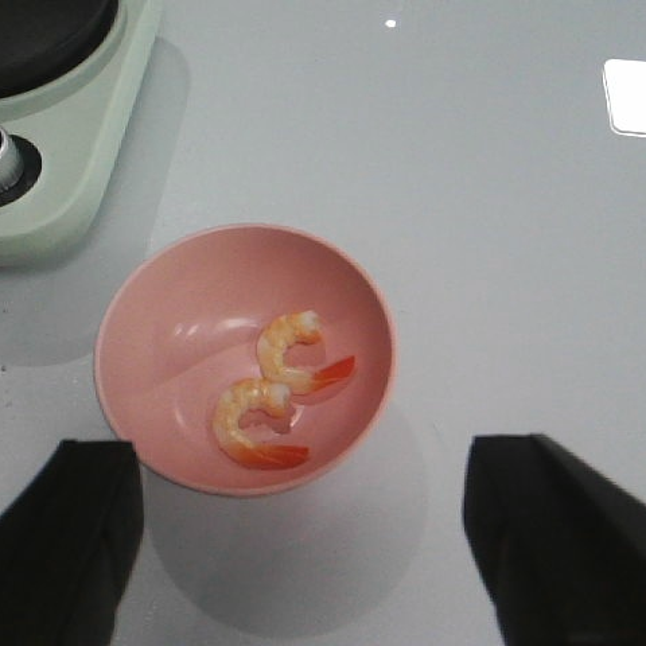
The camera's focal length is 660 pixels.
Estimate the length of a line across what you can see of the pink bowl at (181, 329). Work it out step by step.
True span ≈ 13.2 cm
Edges: (96, 360), (393, 360)
Span in the image = 393 - 96 = 297 px
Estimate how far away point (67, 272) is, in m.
0.39
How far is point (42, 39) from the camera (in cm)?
38.0
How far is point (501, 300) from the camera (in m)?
0.38
